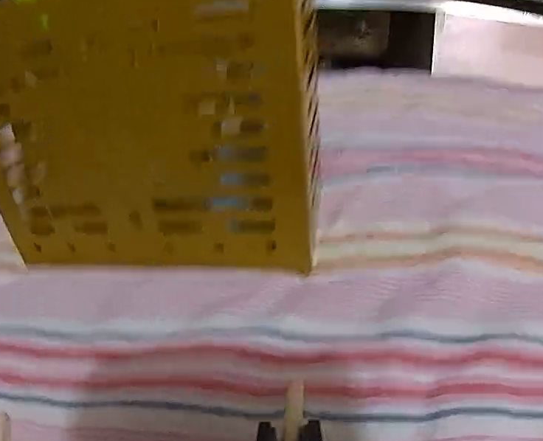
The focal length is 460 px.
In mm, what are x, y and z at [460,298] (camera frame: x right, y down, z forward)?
(73, 28, 164)

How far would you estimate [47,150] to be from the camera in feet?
0.569

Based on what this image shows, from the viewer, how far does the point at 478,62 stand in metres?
0.913

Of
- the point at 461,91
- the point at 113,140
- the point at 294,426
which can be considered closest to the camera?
the point at 294,426

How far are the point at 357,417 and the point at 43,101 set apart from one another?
6.43 inches

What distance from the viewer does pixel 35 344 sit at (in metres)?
0.166

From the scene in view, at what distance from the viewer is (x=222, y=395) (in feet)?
0.462

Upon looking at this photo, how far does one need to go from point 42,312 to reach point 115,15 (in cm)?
12.7

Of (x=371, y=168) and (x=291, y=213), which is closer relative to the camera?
(x=291, y=213)

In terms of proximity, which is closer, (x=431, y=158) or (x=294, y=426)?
(x=294, y=426)

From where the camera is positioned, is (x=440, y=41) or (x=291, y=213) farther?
(x=440, y=41)

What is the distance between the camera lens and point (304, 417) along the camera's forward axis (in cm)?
13.1

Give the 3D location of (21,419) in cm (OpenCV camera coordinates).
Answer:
(-9.4, 6.8, 13.7)

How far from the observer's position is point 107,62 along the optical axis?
14.9 cm

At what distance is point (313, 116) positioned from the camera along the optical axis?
175 mm

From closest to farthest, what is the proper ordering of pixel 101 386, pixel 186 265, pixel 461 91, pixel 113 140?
pixel 101 386, pixel 113 140, pixel 186 265, pixel 461 91

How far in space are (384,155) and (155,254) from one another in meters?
0.140

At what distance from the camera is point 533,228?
0.647ft

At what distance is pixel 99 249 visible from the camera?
0.656 ft

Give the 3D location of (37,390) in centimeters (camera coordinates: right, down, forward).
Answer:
(-9.0, 6.0, 14.8)

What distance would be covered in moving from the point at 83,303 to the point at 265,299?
0.080 meters

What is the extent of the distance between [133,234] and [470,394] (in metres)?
0.148

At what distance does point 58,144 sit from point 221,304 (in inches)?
3.72
